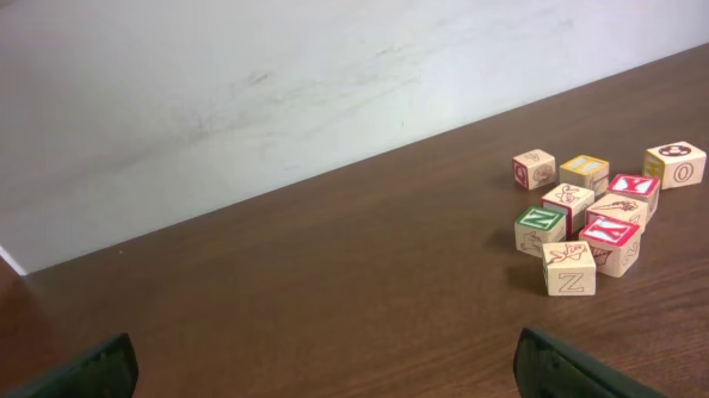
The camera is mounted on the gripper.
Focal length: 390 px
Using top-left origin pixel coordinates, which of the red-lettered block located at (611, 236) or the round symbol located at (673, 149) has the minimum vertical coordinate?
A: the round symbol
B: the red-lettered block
A
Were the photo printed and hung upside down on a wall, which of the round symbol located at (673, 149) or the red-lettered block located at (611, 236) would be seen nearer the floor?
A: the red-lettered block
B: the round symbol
B
